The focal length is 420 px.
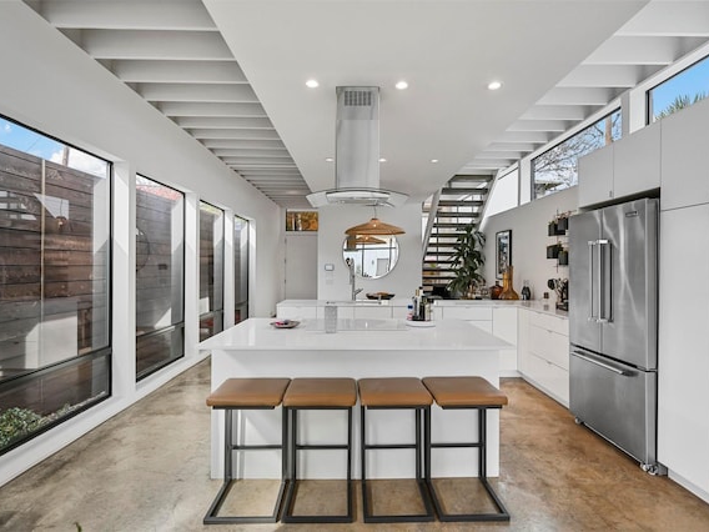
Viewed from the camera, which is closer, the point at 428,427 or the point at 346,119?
the point at 428,427

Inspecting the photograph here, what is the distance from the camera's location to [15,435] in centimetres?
285

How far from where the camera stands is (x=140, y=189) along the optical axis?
174 inches

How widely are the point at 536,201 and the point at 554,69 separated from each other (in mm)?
3239

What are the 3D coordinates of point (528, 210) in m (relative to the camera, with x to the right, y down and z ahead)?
(2.41, -0.77, 5.83)

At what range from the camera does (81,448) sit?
3112 mm

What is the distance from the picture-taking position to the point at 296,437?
2.58 m

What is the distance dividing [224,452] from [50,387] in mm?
1533

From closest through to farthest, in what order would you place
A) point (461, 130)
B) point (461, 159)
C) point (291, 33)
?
1. point (291, 33)
2. point (461, 130)
3. point (461, 159)

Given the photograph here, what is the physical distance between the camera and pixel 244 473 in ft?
8.86

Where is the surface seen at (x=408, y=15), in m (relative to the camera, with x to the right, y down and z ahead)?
(0.27, -1.24, 2.09)

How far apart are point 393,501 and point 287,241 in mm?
9147

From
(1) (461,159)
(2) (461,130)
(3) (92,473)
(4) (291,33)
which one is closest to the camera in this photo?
(4) (291,33)

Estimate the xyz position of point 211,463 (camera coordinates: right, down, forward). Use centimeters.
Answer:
(-91, 127, 270)

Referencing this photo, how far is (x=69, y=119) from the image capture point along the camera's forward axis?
307 cm

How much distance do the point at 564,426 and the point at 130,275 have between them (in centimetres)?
408

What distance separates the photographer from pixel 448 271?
8.15m

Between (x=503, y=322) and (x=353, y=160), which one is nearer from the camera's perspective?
(x=353, y=160)

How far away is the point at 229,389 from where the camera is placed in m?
2.42

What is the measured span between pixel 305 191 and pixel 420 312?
613 cm

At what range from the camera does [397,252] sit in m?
7.80

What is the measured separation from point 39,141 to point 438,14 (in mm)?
2841

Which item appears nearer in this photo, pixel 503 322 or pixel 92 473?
pixel 92 473
